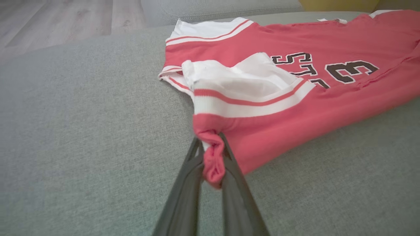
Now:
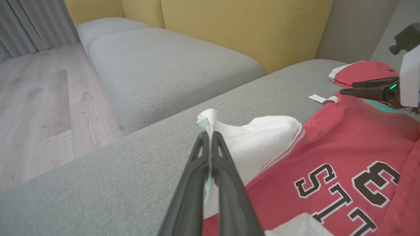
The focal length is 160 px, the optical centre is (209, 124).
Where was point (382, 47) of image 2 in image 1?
out of view
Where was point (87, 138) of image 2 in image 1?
hidden
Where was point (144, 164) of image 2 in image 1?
[165, 35]
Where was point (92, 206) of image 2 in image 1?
[120, 48]
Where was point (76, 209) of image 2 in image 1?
[108, 48]
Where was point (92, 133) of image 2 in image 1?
hidden
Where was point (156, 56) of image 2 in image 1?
out of view
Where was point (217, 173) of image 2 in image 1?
on the gripper
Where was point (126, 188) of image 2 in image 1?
[146, 44]
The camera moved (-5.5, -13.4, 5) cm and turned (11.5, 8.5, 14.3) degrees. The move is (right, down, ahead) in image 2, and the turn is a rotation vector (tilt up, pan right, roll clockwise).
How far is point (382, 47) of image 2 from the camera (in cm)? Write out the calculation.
Same point in image 1: out of view, so can't triangulate
Depth ~ 71.8 cm
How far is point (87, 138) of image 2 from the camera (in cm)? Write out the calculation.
Same point in image 1: hidden, so can't triangulate
Depth ~ 84.1 cm
